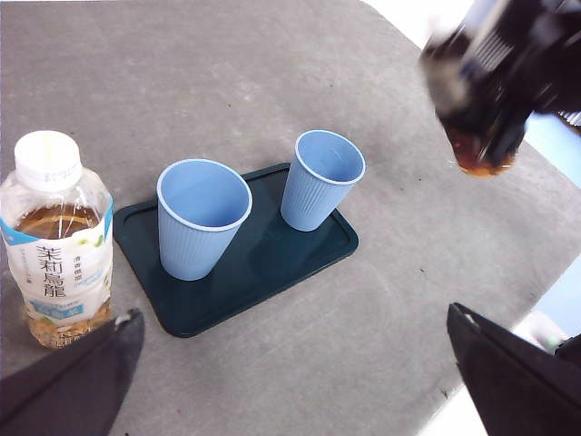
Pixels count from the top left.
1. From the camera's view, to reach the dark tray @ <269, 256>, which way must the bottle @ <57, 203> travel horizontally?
right
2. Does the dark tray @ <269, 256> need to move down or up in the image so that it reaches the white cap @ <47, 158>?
up
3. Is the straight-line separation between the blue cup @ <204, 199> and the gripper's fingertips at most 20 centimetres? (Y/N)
N.
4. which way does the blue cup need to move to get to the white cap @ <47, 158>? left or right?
left
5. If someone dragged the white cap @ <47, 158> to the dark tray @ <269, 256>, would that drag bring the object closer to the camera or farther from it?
farther
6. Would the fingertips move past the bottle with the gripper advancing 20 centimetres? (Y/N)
Y.
